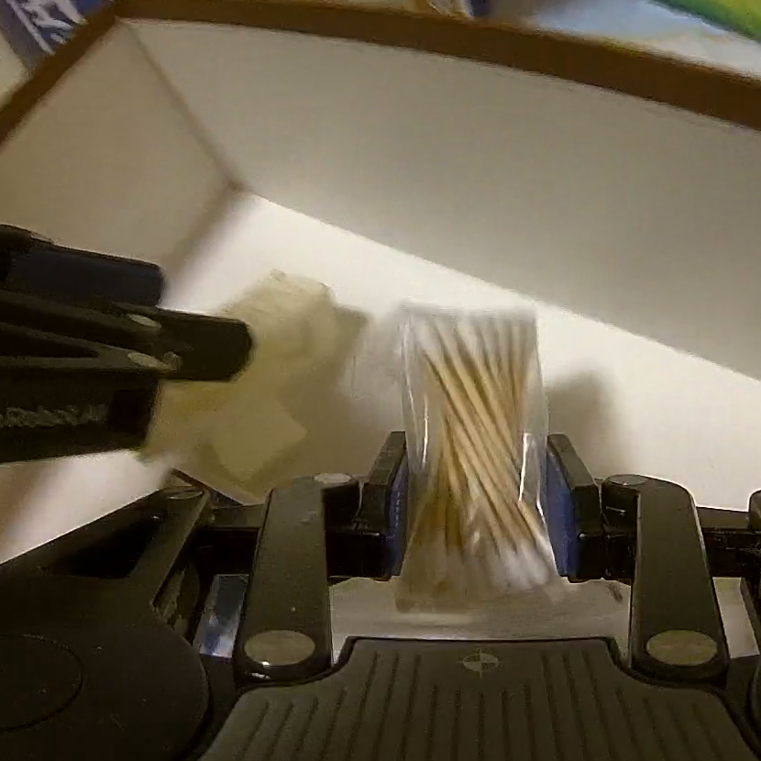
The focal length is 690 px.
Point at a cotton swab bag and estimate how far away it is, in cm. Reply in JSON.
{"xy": [473, 432], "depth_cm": 13.7}
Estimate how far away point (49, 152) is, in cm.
22.1
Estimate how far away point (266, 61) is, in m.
0.208
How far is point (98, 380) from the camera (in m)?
0.113
